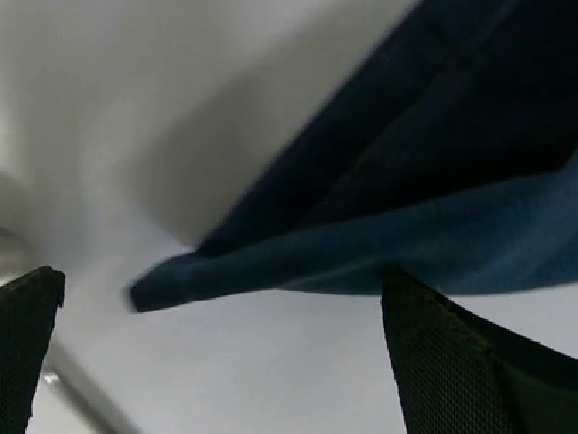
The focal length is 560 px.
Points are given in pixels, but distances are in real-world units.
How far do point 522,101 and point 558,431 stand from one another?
0.415 feet

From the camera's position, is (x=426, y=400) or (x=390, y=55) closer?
(x=426, y=400)

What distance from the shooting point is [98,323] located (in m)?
0.179

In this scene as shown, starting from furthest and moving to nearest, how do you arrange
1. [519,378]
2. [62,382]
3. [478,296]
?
[478,296]
[62,382]
[519,378]

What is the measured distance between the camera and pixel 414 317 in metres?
0.125

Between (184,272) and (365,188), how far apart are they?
0.061 metres

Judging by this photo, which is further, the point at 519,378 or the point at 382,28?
the point at 382,28

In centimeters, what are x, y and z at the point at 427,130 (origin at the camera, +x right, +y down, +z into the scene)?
(4.1, -2.6, 17.2)

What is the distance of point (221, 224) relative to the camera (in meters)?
0.172

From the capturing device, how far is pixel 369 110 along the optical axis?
16.7 cm

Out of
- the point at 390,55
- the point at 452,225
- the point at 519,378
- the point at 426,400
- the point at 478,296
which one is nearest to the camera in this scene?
the point at 519,378

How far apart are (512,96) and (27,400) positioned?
159 millimetres

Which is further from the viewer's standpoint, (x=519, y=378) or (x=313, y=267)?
(x=313, y=267)

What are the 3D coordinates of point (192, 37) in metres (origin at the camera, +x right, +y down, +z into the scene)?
(-0.026, -0.048, 0.146)

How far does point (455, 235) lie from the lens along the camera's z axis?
5.60 inches

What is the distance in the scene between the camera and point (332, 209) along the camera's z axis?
0.572 feet

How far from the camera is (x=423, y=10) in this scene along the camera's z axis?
15.8cm

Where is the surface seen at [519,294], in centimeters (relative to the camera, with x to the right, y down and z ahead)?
(8.7, 3.0, 21.9)

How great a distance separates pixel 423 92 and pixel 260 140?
51 millimetres

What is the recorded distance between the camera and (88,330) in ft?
0.590

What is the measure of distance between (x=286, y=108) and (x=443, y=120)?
1.89 inches

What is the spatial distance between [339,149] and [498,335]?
0.083 m

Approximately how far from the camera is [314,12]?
5.96 inches
